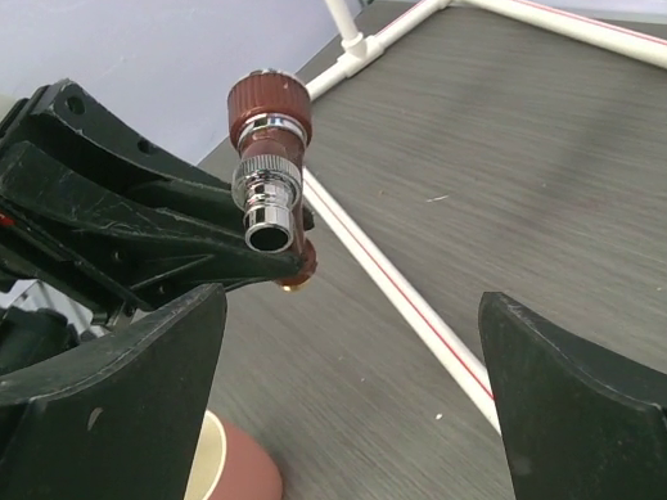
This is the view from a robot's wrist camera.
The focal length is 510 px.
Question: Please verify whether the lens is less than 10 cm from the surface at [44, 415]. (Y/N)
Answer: Y

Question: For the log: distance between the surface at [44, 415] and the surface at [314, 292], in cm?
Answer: Straight line: 48.0 cm.

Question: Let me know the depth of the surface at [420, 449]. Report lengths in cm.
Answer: Depth: 39.8 cm.

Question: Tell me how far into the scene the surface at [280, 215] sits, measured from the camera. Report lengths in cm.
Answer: That's 16.5 cm.

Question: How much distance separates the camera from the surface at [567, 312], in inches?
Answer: I'd say 16.0 in.

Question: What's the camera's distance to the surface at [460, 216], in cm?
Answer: The surface at [460, 216] sits about 51.7 cm away.

